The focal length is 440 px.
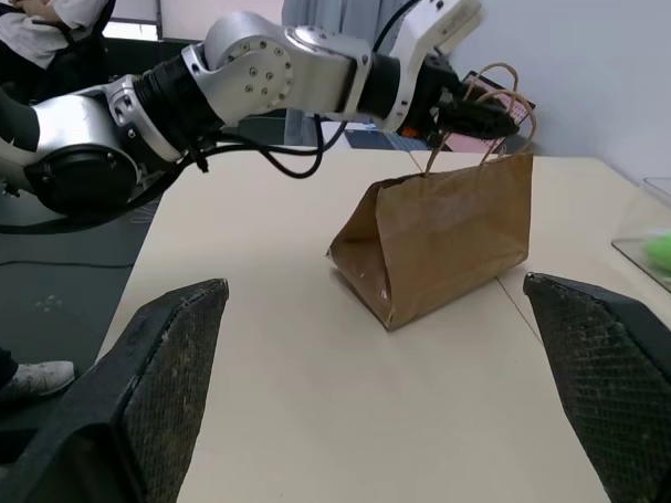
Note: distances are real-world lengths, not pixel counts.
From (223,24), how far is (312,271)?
25.0 cm

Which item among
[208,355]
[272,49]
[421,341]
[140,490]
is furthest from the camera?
[421,341]

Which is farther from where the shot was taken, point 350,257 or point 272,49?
point 350,257

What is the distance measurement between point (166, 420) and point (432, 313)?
14.64 inches

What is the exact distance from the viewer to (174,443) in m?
0.070

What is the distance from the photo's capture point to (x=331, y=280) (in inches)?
17.68

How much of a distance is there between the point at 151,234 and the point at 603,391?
467 millimetres

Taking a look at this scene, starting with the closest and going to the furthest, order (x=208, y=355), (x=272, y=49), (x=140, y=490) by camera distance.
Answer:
1. (x=140, y=490)
2. (x=208, y=355)
3. (x=272, y=49)

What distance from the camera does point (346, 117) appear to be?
0.343m

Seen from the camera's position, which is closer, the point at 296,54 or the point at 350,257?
the point at 296,54

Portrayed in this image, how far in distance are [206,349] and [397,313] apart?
0.988 feet

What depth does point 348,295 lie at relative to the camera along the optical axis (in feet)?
1.419

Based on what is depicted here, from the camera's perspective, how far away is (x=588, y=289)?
0.277ft

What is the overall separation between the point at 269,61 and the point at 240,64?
0.062 ft

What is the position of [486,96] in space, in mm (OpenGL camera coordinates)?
(129, 132, -368)

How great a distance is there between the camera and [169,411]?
6.9cm

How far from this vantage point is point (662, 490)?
0.061m

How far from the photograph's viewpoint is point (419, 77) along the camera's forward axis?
0.326 meters

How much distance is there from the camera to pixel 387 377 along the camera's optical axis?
355mm

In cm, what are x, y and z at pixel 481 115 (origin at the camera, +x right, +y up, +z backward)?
(12.2, 11.4, -36.3)

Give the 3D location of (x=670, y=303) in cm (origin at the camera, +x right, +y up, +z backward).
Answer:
(36.6, -5.7, -47.1)

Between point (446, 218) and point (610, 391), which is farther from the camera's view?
point (446, 218)

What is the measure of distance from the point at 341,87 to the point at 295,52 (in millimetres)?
43
